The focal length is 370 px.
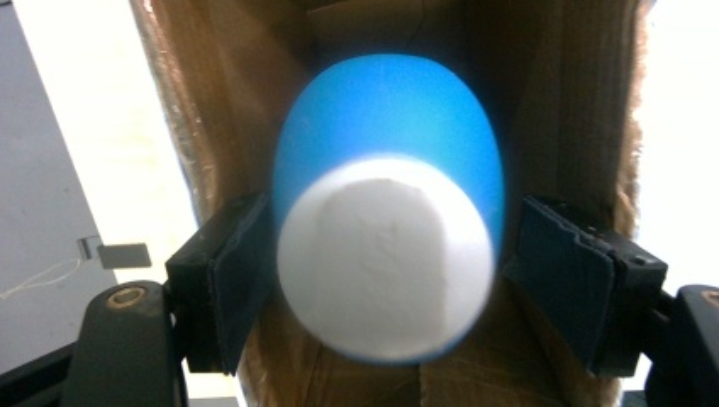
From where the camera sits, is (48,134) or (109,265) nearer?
(109,265)

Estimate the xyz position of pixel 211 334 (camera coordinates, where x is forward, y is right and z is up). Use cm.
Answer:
(6.7, -2.7, -2.4)

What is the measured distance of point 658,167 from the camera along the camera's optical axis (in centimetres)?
22.8

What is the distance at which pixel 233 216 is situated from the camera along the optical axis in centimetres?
7.9

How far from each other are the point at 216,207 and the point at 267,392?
64mm

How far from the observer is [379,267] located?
7.0cm

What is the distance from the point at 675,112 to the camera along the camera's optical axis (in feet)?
0.716

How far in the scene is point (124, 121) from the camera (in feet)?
0.895

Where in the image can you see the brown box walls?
(579,111)

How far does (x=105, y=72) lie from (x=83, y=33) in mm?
29

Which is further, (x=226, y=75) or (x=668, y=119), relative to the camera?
(x=668, y=119)

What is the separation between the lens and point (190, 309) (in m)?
0.066

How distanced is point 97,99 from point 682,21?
382 millimetres

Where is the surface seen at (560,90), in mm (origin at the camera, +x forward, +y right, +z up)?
(101, 55, 31)

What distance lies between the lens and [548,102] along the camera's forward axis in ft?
0.361

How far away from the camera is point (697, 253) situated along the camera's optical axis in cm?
24.1

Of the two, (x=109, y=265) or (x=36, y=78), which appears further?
(x=36, y=78)
